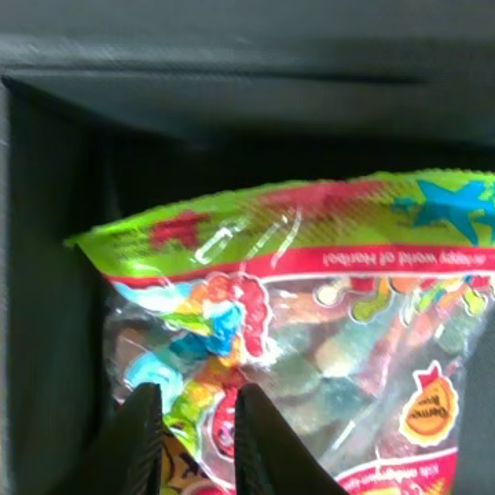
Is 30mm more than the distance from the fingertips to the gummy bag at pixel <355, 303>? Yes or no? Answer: No
